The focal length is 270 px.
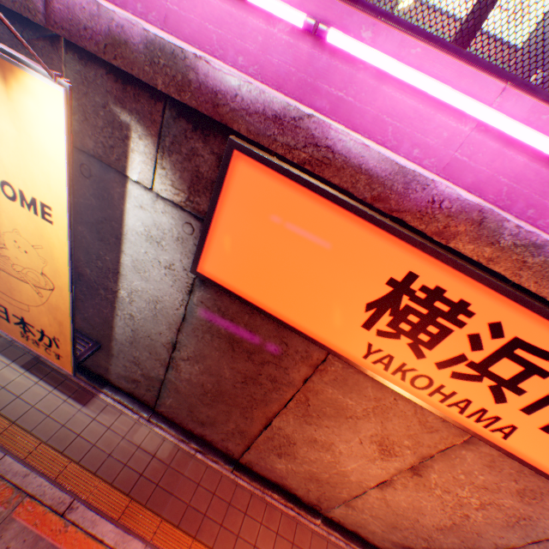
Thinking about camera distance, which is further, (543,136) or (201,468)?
(201,468)

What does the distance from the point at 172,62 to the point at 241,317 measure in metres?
2.79

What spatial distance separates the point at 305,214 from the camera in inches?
104

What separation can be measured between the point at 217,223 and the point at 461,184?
2.39 m

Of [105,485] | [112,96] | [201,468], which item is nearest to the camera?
[112,96]

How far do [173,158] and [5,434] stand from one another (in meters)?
5.64

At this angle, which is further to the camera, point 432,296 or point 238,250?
point 238,250

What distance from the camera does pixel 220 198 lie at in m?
2.83

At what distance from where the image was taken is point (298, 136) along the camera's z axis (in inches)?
89.8

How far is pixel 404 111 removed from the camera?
2.40 metres

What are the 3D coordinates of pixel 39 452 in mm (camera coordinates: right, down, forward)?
(-4040, 3065, 4727)

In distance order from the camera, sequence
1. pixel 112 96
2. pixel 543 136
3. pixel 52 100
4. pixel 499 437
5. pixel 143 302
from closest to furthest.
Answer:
pixel 543 136 → pixel 52 100 → pixel 112 96 → pixel 499 437 → pixel 143 302

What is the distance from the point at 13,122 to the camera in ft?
8.38

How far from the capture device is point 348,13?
2227 mm

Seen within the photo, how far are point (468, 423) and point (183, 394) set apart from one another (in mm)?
4399

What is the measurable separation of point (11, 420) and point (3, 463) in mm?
693

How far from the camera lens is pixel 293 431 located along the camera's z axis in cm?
455

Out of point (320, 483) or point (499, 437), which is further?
point (320, 483)

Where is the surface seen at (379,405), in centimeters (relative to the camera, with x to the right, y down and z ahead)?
(141, 175, 368)

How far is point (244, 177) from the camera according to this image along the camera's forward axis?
2.65 metres

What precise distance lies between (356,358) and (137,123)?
3.52m

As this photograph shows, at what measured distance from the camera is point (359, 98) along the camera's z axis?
96.9 inches

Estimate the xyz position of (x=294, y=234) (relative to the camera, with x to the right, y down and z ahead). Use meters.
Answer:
(0.20, -0.40, 2.76)
